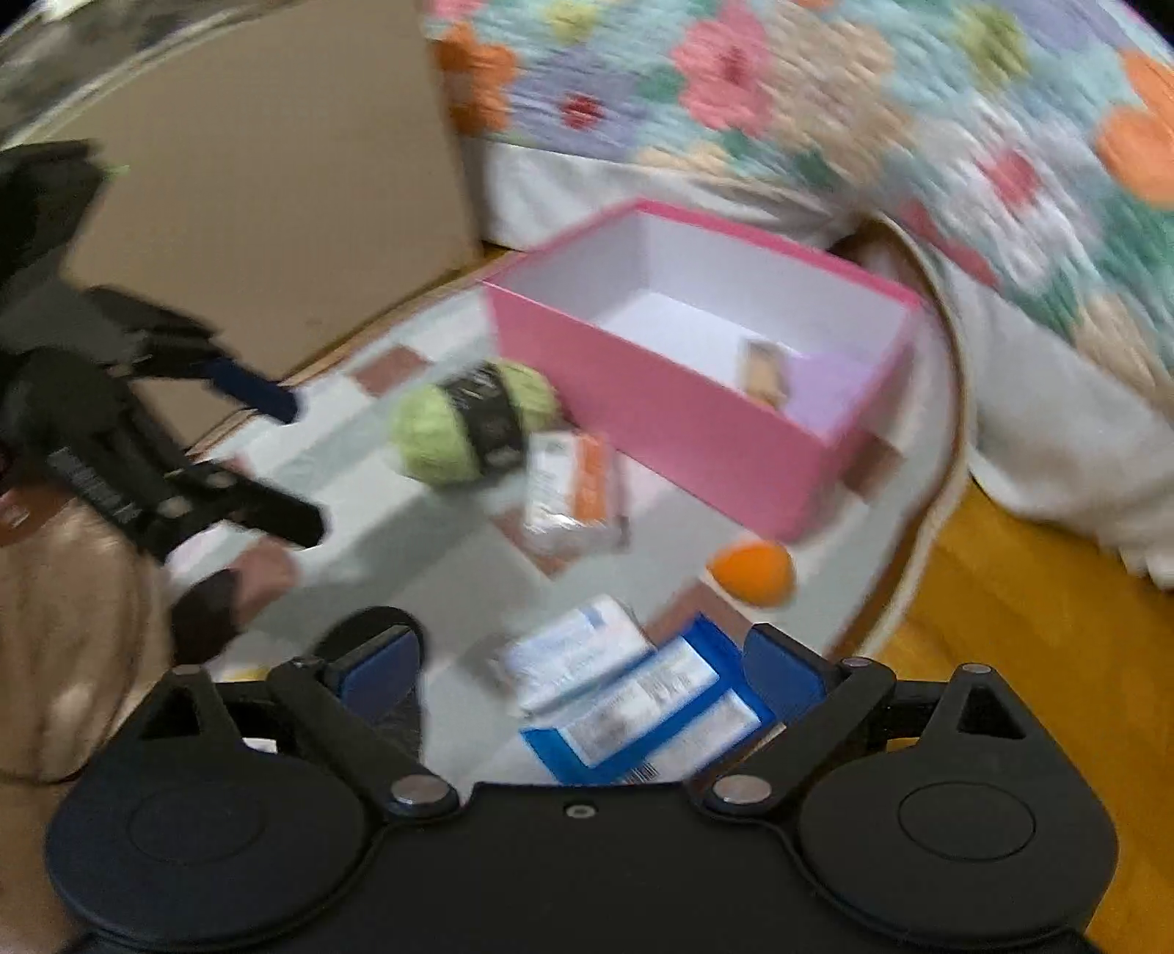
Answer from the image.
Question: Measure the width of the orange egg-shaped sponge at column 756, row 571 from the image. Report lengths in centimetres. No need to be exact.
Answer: 4 centimetres

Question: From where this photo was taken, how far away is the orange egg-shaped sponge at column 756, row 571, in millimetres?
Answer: 307 millimetres

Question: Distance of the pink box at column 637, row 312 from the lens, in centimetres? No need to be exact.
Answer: 52 centimetres

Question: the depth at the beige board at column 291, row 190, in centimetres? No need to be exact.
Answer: 41 centimetres

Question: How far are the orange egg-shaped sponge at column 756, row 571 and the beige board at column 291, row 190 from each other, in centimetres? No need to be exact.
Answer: 53 centimetres

